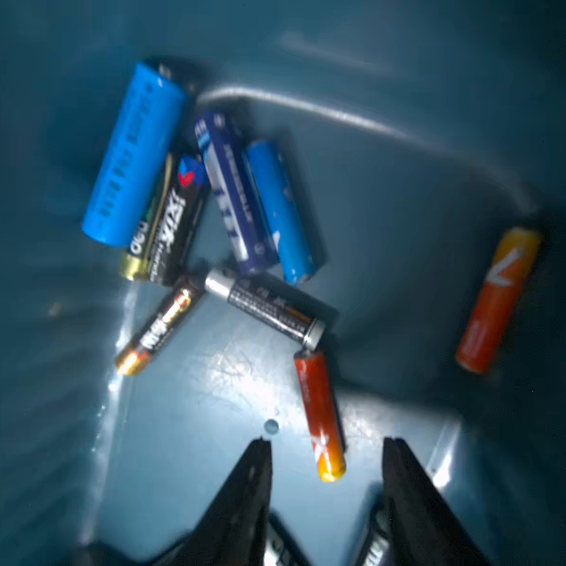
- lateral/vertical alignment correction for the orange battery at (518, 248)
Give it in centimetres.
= right: 5.6, up: 5.3
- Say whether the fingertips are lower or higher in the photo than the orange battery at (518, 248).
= lower
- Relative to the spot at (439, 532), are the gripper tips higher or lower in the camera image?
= higher
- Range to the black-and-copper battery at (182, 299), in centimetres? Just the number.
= 10.9
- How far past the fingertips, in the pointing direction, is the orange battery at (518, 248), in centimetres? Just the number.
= 2.6
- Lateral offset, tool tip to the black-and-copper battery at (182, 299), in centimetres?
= left: 5.0
